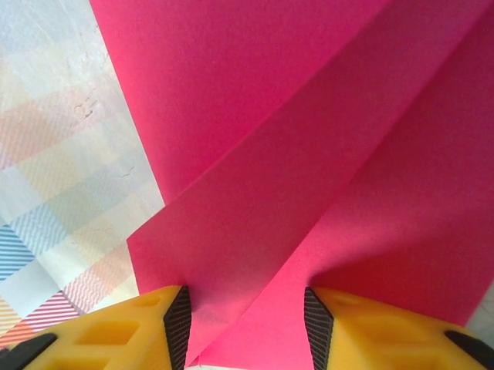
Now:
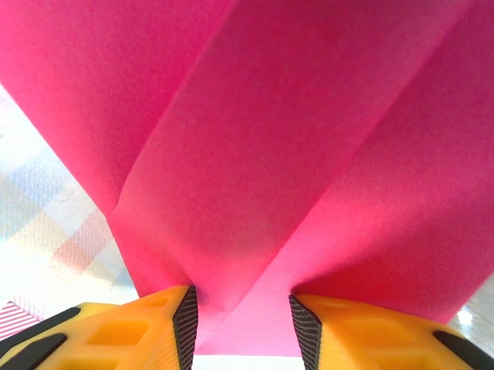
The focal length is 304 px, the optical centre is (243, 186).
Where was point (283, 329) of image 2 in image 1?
[296, 327]
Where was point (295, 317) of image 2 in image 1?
[307, 309]
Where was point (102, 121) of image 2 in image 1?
[166, 90]
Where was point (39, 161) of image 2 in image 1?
[113, 135]
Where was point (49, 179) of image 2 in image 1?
[117, 154]
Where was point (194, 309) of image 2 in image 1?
on the gripper
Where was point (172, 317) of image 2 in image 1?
on the gripper
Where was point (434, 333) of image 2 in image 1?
on the gripper
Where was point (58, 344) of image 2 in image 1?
on the gripper
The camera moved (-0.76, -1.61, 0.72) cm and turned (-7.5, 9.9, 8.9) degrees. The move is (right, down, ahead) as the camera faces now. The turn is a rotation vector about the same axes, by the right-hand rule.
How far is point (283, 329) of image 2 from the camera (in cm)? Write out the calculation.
Same point in image 1: (296, 327)
Lens distortion: small
Corrected for the turn = (296, 327) rotated by (7.5, -9.9, -8.9) degrees = (259, 274)
Disparity in y = 274 - 329 = -55 px
Pixels from centre = 274 - 186 = 88 px
Depth = (focal length * move down - pixels from centre * move ahead) / disparity = (304 * (-1.61) - 88 * 0.72) / (-55) = (-489.44 - 63.36) / (-55) = -552.8 / (-55) = 10.1 cm
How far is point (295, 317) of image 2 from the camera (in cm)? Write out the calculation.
Same point in image 1: (307, 309)
Lens distortion: small
Corrected for the turn = (307, 309) rotated by (7.5, -9.9, -8.9) degrees = (266, 256)
Disparity in y = 256 - 317 = -61 px
Pixels from centre = 256 - 186 = 70 px
Depth = (focal length * move down - pixels from centre * move ahead) / disparity = (304 * (-1.61) - 70 * 0.72) / (-61) = (-489.44 - 50.4) / (-61) = -539.84 / (-61) = 8.8 cm
